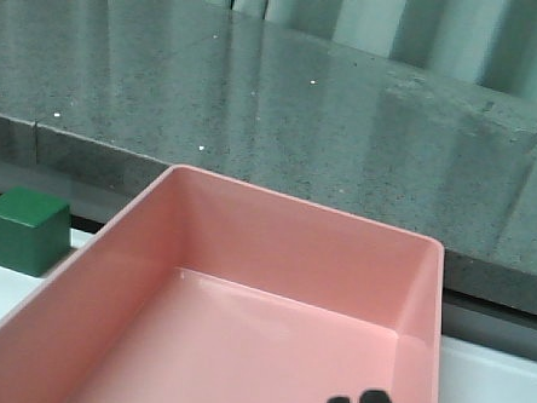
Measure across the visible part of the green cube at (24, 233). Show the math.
Actual size ≈ 7.3 cm
Edges: (24, 188), (24, 272)
Apparent size = 272 - 188 = 84 px
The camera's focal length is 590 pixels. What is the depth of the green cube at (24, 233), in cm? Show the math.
Depth = focal length × actual size / apparent size = 590 × 7.3 / 84 = 51.3 cm
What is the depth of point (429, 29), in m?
1.087
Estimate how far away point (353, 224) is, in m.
0.507
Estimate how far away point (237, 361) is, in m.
0.471
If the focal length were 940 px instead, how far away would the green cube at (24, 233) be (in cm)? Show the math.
Depth = focal length × actual size / apparent size = 940 × 7.3 / 84 = 81.7 cm
